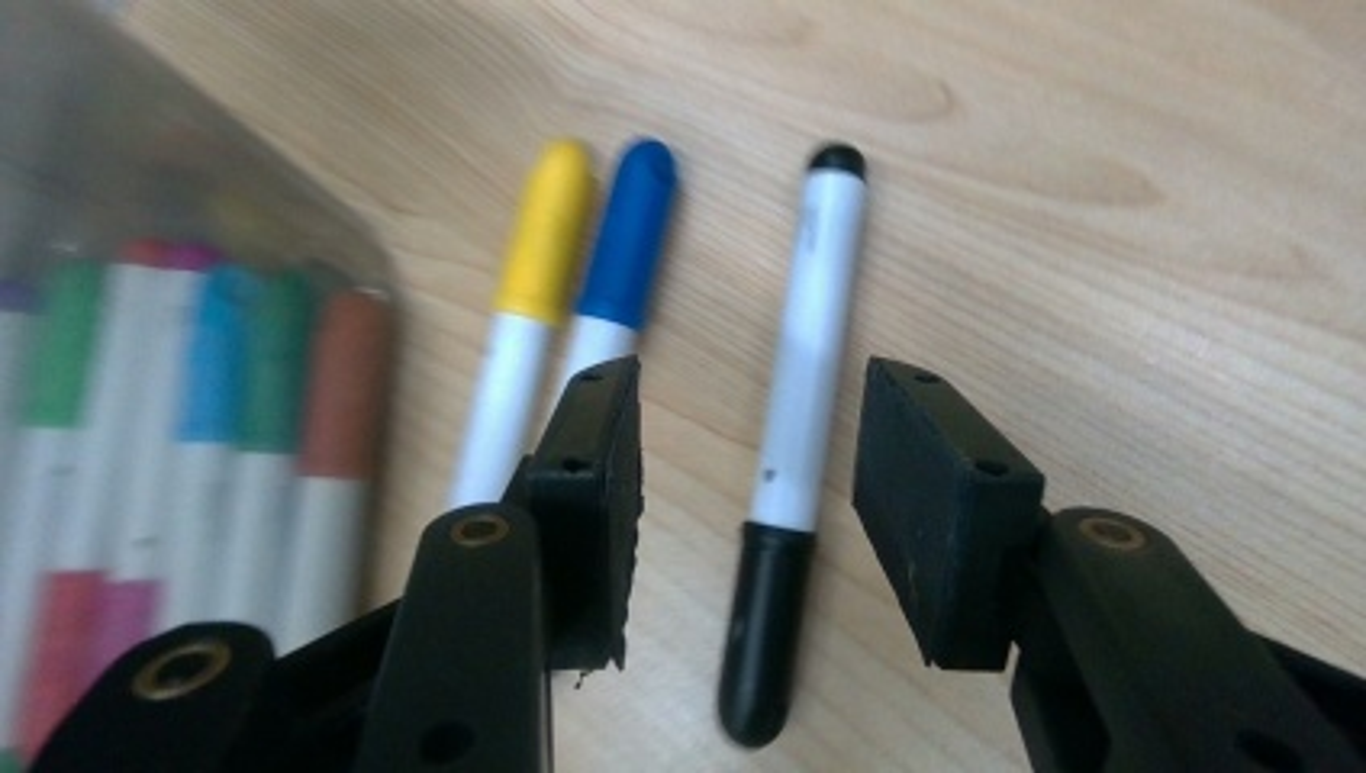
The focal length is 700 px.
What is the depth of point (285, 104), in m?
0.211
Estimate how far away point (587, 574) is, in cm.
7.7
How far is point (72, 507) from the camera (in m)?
0.181
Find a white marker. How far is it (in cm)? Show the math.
Position in the image: (784, 507)
Edge pixels: (765, 441), (825, 450)
Size in pixels = sqrt((825 - 765)^2 + (450 - 441)^2) = 61 px
True size ≈ 1.3 cm
Depth = focal length * true size / size in pixels = 700 * 1.3 / 61 = 14.9 cm
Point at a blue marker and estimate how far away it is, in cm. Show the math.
Position in the image: (610, 314)
Edge pixels: (591, 260), (651, 275)
Size in pixels = sqrt((651 - 591)^2 + (275 - 260)^2) = 62 px
True size ≈ 1.5 cm
Depth = focal length * true size / size in pixels = 700 * 1.5 / 62 = 16.9 cm
